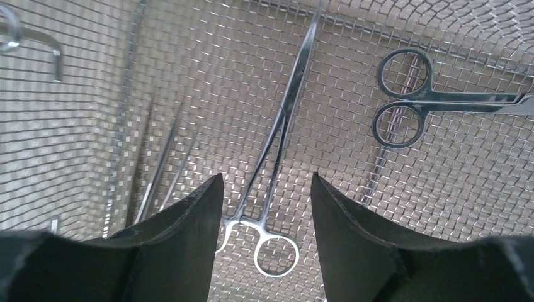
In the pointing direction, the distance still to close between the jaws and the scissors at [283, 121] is 30 mm.
